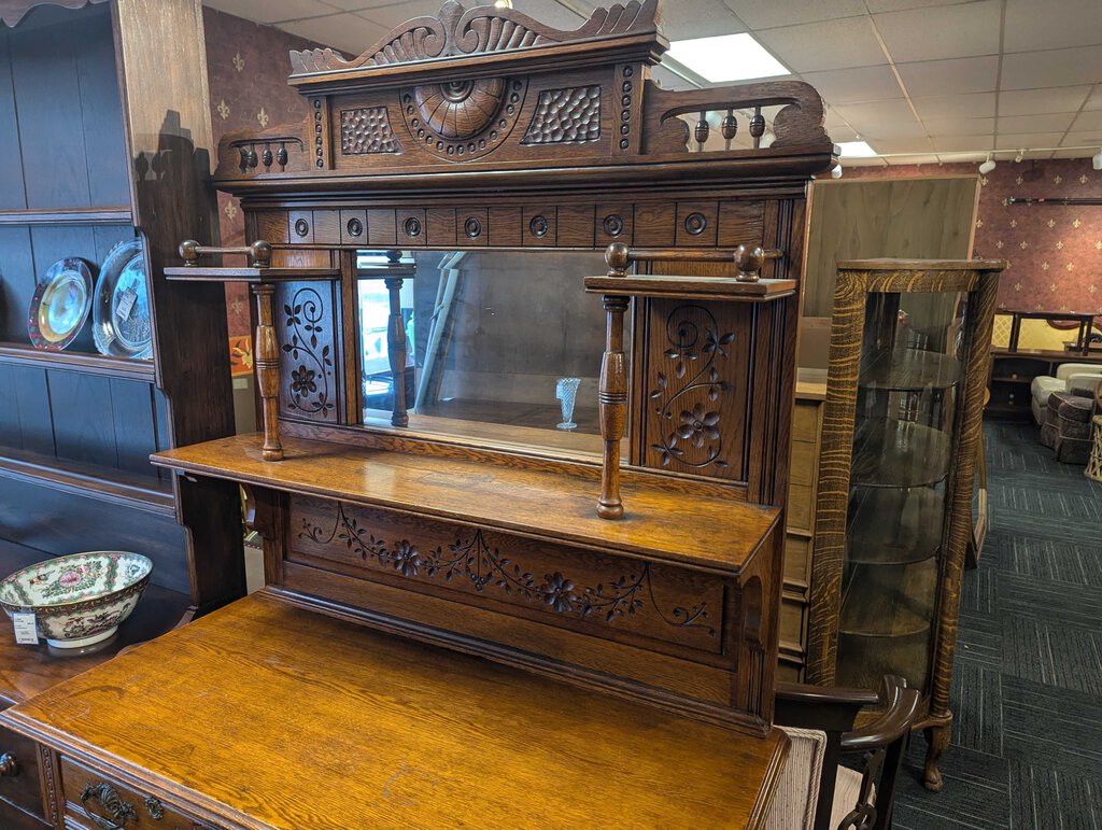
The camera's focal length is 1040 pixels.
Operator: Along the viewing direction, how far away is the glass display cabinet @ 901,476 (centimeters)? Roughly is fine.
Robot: About 283 cm.
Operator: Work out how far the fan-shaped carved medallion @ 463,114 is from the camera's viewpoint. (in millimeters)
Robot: Looks like 1966 mm.
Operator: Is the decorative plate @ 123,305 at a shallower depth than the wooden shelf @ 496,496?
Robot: No
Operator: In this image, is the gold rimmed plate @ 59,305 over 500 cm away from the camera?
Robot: No
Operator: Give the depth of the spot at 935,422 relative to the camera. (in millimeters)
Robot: It's about 2808 mm away.
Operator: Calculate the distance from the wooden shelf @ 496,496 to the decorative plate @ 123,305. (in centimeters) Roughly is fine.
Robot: ~117 cm
